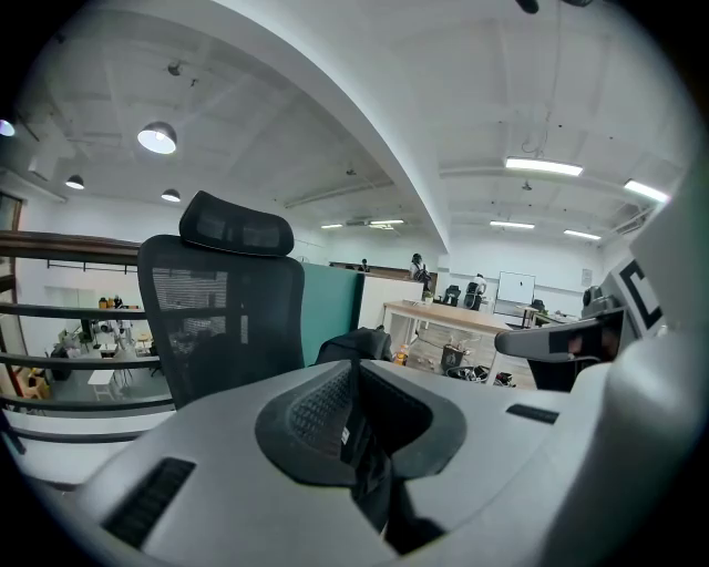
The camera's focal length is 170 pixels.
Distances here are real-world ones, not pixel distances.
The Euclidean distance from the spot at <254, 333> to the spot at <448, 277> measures 5.82 m.
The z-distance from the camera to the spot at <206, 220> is 0.34 m.
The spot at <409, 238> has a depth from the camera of 5.69 m.
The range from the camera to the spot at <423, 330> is 3.16 m.
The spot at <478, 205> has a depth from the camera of 3.76 m.
